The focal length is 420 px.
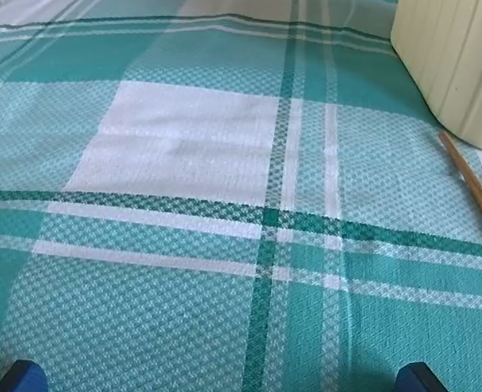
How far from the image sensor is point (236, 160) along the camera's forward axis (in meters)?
0.164

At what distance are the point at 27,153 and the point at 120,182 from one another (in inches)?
2.01

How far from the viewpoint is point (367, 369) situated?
108mm

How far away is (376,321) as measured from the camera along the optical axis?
119 millimetres

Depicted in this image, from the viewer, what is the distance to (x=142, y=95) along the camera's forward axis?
0.194 metres

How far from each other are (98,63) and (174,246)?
13.6 centimetres

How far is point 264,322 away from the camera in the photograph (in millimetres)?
117

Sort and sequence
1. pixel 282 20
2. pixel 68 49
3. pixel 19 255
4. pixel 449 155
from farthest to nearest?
pixel 282 20 → pixel 68 49 → pixel 449 155 → pixel 19 255

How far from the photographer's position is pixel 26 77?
21.0cm

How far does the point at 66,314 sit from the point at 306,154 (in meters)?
0.109

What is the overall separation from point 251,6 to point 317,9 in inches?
1.92

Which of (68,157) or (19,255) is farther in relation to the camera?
(68,157)

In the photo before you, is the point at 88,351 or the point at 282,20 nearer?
the point at 88,351

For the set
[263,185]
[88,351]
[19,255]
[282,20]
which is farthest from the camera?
[282,20]

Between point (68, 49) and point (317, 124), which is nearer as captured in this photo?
point (317, 124)

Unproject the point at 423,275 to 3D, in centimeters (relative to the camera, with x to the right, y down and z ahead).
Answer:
(6.3, 2.5, 13.1)

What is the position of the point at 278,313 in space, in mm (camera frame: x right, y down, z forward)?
(11, 34, 119)

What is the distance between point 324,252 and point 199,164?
0.195 feet

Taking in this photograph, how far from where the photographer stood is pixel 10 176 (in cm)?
15.6

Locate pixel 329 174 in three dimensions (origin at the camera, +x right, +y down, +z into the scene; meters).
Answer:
(0.035, -0.009, 0.161)

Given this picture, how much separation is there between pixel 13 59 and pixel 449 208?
256 mm

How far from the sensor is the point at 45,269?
0.414 feet

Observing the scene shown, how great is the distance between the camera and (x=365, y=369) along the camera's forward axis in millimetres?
108
